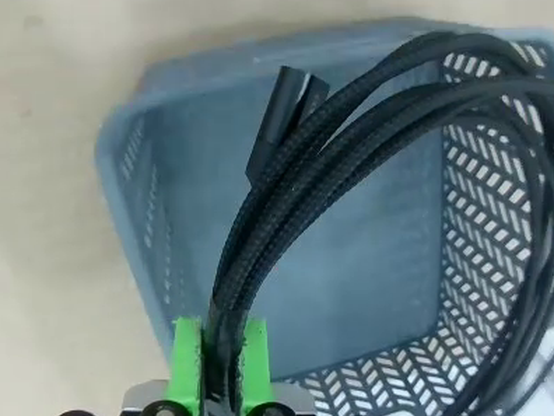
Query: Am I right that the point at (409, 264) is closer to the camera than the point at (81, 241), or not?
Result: No.
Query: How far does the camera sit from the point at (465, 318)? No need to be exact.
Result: 39 centimeters.
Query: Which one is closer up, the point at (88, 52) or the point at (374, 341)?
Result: The point at (88, 52).
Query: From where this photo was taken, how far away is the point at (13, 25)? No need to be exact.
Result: 26 centimeters.
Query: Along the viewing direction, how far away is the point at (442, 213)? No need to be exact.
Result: 39 centimeters.
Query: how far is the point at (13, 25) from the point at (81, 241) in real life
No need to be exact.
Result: 15 centimeters.
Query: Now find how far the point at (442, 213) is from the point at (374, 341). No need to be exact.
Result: 13 centimeters.
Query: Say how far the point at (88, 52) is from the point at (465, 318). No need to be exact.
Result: 34 centimeters.
